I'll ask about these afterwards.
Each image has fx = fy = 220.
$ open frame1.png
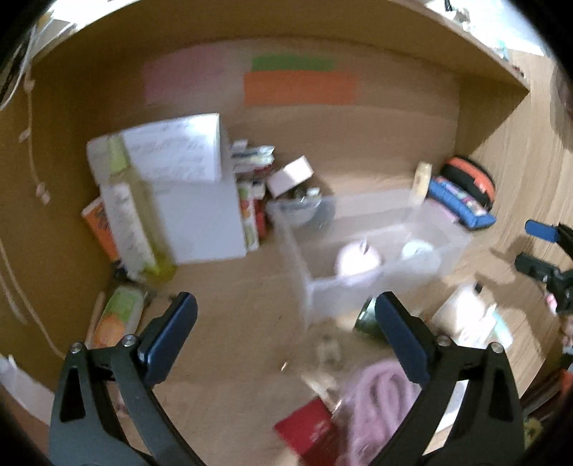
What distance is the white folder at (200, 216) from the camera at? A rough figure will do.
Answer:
about 288 mm
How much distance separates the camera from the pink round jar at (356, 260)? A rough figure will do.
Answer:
about 256 mm
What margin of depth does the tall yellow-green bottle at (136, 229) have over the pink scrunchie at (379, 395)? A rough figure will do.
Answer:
about 100 mm
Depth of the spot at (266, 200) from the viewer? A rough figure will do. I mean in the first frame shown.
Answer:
about 348 mm
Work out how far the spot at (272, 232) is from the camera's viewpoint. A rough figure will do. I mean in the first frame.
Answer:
about 388 mm
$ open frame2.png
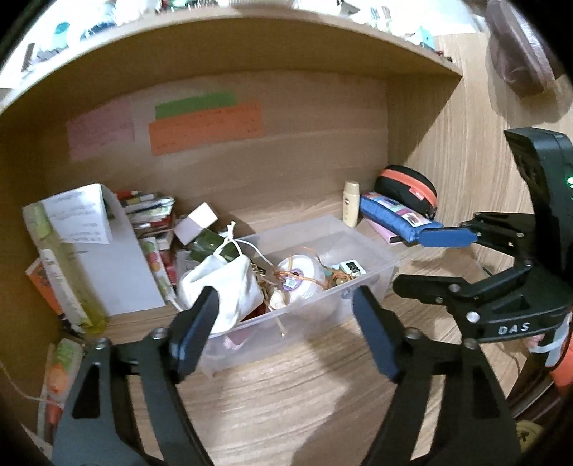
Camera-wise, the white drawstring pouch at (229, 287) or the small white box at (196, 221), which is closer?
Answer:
the white drawstring pouch
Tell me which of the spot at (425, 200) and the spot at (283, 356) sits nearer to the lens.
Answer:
the spot at (283, 356)
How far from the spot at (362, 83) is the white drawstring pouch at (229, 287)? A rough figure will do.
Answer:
about 491 mm
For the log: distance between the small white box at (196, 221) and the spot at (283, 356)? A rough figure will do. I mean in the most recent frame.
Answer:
about 233 mm
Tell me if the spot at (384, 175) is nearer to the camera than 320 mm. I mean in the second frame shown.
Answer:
nope
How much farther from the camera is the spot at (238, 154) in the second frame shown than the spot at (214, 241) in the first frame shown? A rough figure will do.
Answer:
62 mm
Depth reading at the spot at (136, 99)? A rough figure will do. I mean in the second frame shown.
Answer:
about 259 mm
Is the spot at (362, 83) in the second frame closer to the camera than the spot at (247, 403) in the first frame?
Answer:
nope
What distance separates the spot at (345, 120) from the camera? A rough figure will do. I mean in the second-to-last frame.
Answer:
about 370 mm
